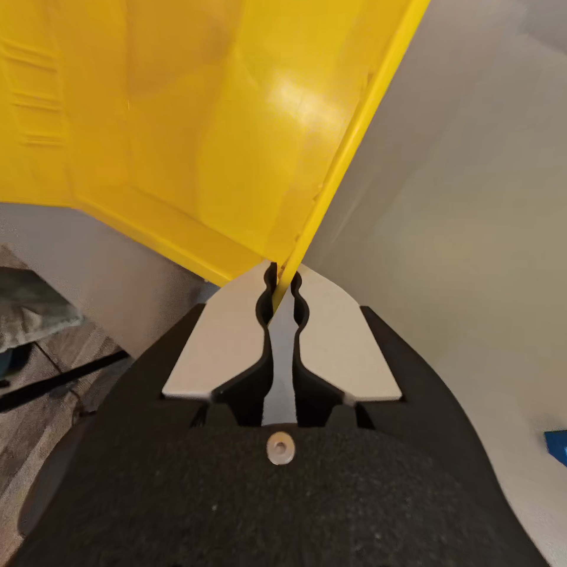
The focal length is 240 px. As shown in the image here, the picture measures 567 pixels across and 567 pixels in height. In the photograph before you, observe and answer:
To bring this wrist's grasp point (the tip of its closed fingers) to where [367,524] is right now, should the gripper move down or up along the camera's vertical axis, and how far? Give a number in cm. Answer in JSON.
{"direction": "down", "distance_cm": 5.0}

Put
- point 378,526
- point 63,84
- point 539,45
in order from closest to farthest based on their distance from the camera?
point 378,526, point 63,84, point 539,45

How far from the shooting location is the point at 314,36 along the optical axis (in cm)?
14.6

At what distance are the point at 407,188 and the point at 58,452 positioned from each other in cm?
52.7

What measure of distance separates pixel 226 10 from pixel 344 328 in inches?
8.41

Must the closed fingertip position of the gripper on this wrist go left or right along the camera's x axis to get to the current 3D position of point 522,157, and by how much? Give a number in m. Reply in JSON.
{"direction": "right", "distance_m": 0.217}

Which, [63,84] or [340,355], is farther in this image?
[63,84]

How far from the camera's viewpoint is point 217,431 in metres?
0.052

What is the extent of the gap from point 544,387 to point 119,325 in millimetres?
449

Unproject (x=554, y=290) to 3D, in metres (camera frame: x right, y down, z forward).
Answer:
(0.243, 0.006, 0.213)

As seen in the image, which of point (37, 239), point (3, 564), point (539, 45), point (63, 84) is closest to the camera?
point (63, 84)

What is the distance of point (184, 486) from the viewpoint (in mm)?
44

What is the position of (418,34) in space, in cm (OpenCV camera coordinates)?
(12.9, -23.9, 22.8)

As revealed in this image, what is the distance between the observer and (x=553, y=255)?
0.697ft

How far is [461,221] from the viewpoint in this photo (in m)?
0.225

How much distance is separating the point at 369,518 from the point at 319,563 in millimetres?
10

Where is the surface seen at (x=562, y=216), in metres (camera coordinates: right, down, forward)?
(0.247, -0.059, 0.210)

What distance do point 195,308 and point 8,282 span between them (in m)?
1.006

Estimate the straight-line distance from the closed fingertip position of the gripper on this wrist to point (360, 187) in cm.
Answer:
15.3

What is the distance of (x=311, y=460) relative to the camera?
4.8 cm

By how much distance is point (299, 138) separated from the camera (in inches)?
6.69

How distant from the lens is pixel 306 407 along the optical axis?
0.831 ft

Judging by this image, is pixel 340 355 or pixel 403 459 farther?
pixel 340 355

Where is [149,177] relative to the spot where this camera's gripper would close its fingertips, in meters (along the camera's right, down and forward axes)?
(-0.123, -0.088, 0.077)

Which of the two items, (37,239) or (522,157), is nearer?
(522,157)

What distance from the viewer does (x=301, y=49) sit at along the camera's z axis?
0.492ft

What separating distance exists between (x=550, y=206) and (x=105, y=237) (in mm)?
466
